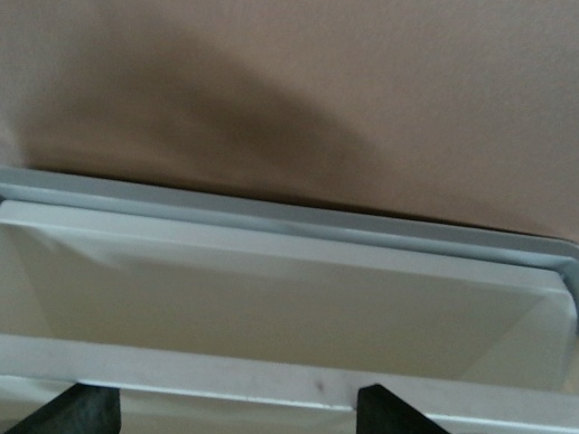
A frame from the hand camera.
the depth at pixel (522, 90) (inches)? 6.2 inches.
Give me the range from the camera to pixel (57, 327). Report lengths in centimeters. 21.2 centimeters.
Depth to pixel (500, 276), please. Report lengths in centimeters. 19.5 centimeters.
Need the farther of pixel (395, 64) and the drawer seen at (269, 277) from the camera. The drawer seen at (269, 277).
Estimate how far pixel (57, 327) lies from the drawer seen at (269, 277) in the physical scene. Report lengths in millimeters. 113 millimeters.
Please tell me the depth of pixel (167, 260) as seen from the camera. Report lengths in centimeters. 18.3 centimeters.
